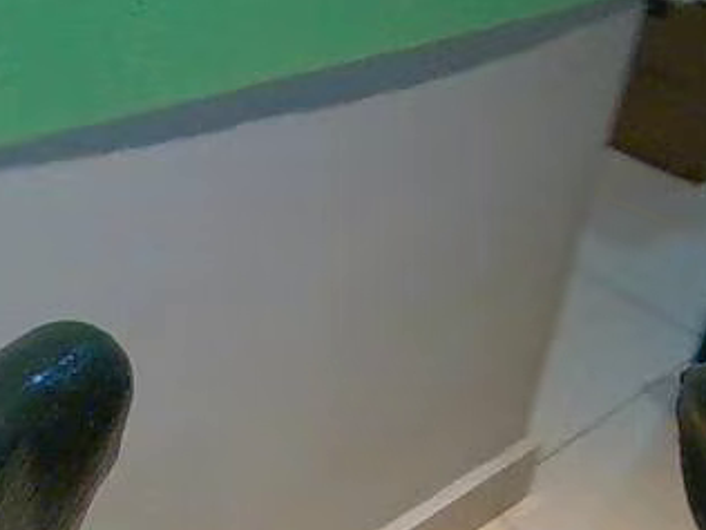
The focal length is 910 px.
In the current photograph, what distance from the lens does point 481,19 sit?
0.668m

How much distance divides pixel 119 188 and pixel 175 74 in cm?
7.7

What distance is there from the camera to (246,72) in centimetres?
53.6

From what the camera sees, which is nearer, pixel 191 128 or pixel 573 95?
pixel 191 128

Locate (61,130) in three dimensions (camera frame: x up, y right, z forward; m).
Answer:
(0.070, -0.153, 0.473)

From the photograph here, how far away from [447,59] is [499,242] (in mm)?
226

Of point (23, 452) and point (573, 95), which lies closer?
point (23, 452)

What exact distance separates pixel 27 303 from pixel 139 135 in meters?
0.118

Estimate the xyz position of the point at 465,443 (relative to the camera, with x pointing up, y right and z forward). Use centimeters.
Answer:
(-19.9, 12.5, 100.5)

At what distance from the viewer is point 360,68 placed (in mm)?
622

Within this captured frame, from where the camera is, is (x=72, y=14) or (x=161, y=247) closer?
(x=72, y=14)

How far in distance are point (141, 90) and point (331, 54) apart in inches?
5.37

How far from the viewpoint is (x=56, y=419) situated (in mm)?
84

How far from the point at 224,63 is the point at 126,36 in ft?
0.218

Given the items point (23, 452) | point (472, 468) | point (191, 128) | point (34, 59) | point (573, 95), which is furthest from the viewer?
point (472, 468)

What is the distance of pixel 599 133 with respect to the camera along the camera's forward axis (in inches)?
34.56

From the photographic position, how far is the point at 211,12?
50.6cm

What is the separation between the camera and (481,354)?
3.068ft

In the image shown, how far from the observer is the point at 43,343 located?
9.4cm

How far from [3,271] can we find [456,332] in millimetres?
488

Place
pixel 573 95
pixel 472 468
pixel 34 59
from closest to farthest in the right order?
1. pixel 34 59
2. pixel 573 95
3. pixel 472 468

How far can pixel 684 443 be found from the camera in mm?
103

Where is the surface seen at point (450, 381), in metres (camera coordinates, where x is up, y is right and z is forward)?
(-0.118, 0.098, 0.921)
